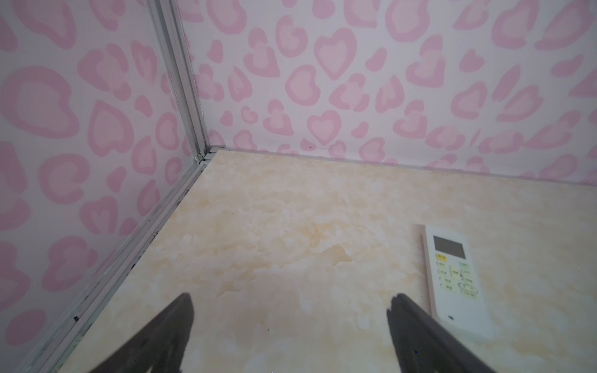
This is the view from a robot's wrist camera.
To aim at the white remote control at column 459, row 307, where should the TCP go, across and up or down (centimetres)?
Right 18.7 centimeters / down 12.5 centimeters

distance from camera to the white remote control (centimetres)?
22.8 centimeters

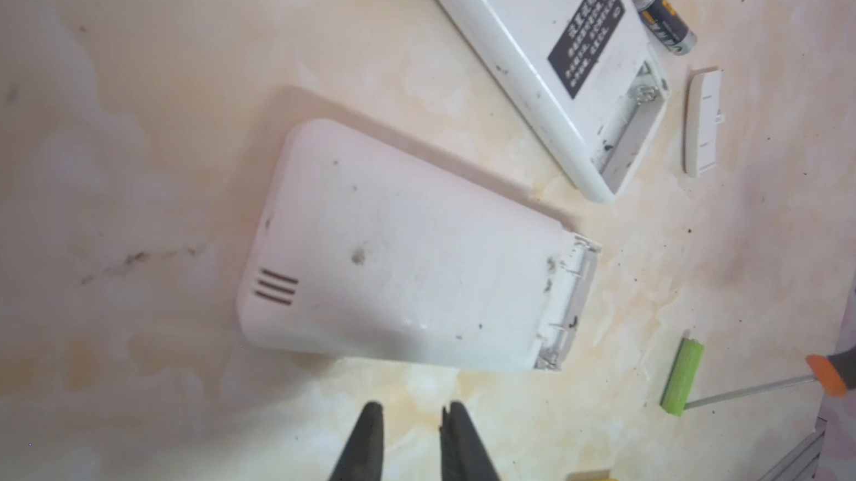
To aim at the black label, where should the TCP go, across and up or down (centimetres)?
Right 5.8 centimeters / up 8.4 centimeters

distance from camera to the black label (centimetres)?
11.7 centimeters

